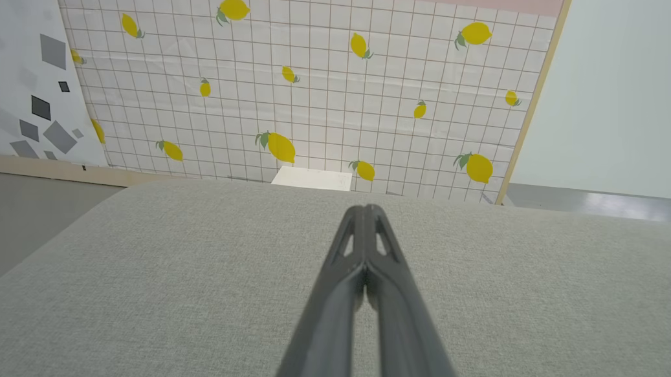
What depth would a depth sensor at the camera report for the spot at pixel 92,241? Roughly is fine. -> 13 in
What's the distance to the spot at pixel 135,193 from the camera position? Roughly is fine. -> 17 in
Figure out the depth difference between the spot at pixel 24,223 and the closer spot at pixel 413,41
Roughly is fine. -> 5 in
